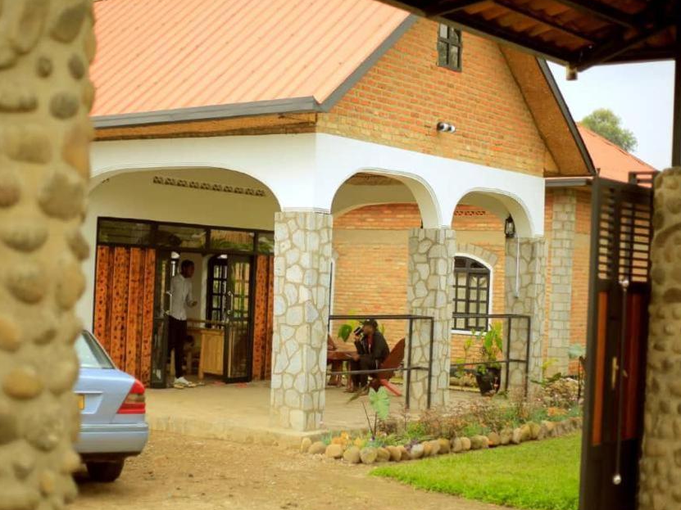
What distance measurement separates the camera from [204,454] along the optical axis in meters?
11.8

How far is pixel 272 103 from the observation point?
12.2 metres

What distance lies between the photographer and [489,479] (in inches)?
422

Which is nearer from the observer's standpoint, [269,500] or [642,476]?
[642,476]

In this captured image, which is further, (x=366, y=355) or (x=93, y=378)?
(x=366, y=355)

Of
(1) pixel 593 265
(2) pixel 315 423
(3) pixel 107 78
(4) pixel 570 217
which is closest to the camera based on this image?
(1) pixel 593 265

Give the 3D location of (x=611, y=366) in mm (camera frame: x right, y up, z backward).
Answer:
(1977, -812, -7500)

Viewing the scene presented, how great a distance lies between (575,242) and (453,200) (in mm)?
6599

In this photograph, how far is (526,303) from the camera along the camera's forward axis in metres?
17.6

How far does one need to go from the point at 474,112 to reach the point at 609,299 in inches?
344

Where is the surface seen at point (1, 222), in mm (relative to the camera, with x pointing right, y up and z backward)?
(-1129, 109, -3443)

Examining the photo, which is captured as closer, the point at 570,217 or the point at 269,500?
the point at 269,500

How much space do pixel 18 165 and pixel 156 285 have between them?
1342 cm

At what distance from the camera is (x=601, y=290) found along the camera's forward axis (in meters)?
7.42

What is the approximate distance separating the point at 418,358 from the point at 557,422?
2159 mm

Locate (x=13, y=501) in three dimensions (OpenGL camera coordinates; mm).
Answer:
(-1081, -816, -3427)

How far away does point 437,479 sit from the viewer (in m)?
10.7

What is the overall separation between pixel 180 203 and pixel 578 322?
29.6 ft

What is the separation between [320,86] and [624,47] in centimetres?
446

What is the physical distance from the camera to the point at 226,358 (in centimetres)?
1777

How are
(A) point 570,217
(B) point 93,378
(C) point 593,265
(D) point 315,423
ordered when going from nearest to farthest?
(C) point 593,265 → (B) point 93,378 → (D) point 315,423 → (A) point 570,217

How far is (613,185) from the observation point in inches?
298

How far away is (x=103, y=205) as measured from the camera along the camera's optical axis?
52.1 feet
